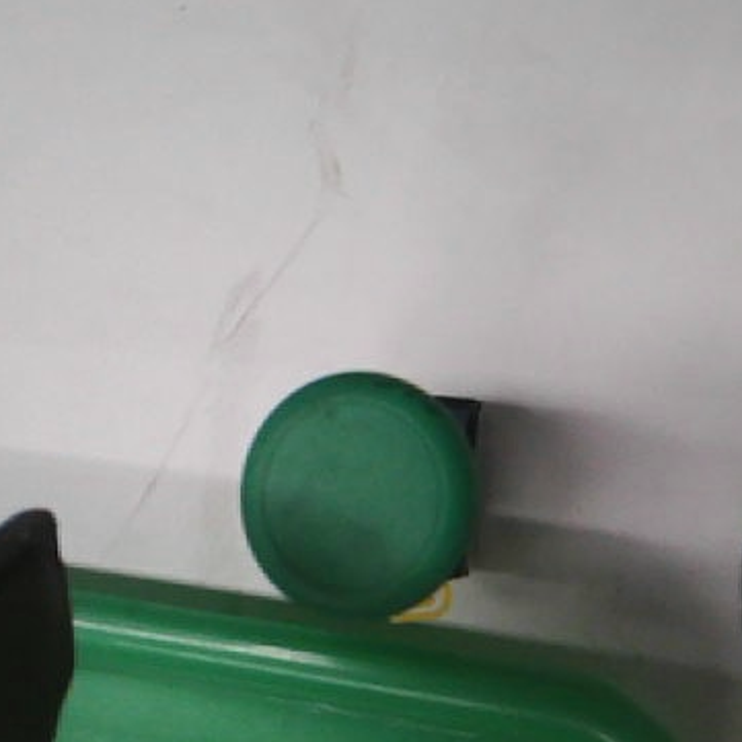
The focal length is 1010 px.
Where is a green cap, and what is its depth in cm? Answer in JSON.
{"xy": [358, 473], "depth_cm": 16.4}
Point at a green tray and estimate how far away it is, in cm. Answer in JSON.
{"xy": [212, 701], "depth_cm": 23.4}
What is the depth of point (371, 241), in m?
0.249
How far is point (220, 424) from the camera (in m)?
0.246
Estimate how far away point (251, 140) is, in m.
0.259
